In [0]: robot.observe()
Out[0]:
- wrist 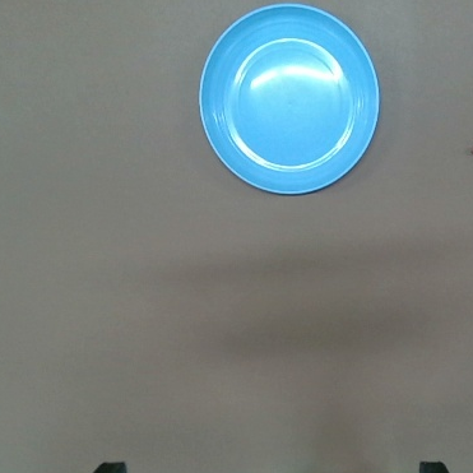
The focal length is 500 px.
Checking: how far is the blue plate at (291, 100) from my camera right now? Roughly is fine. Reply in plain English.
22 inches.

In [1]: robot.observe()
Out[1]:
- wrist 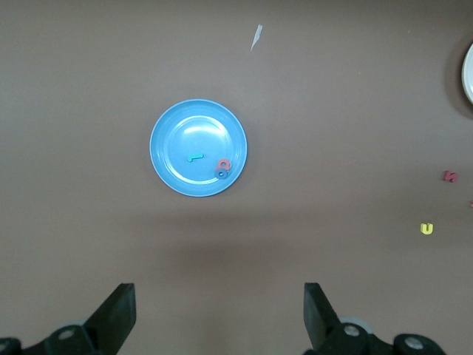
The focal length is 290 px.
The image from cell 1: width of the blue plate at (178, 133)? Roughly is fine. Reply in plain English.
Around 8 inches across.

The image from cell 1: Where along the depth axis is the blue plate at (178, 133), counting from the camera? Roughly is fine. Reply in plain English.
I'd say 23 inches.

